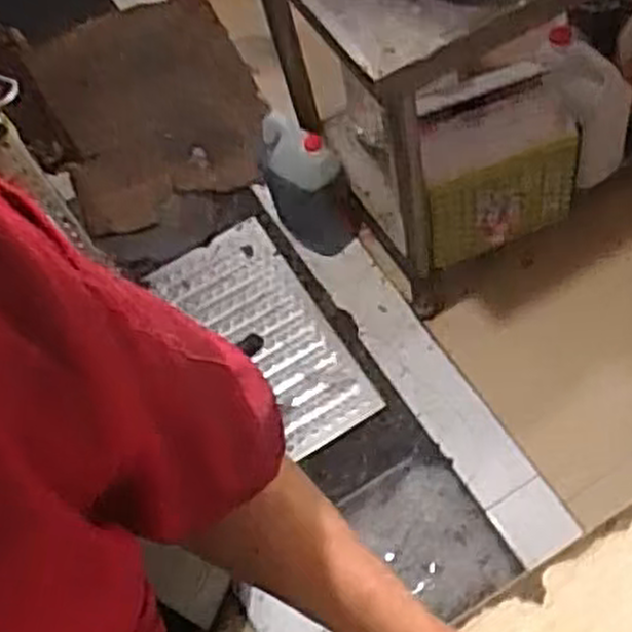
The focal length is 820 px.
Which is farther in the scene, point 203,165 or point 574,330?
point 203,165

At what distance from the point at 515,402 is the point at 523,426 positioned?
5.6 centimetres

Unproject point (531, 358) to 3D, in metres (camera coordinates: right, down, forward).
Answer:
(0.466, 0.090, 1.725)

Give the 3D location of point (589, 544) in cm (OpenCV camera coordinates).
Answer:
(18.6, 15.6, 53.2)

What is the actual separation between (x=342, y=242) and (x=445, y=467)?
1.764 ft

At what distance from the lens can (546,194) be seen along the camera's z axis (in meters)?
1.46

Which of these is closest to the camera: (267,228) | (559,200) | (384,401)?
(559,200)

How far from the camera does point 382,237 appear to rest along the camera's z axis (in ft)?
5.71

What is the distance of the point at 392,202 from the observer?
5.513ft

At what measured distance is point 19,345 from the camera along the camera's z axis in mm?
242

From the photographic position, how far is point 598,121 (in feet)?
5.28

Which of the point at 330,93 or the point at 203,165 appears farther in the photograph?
the point at 203,165

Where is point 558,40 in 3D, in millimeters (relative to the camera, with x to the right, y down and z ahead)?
(455, -515, 1521)

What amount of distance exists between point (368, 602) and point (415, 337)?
1.30m

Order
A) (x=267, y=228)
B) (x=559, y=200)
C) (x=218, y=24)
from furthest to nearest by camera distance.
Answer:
1. (x=218, y=24)
2. (x=267, y=228)
3. (x=559, y=200)

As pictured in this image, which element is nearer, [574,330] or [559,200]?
[559,200]

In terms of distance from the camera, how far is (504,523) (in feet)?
4.92

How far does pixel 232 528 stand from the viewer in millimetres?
429

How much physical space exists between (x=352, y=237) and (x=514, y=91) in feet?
1.53

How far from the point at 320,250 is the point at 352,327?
0.634 feet

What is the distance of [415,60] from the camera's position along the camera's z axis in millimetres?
1097

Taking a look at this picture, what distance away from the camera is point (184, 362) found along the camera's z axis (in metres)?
0.37

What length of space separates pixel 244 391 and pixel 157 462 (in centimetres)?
10.2
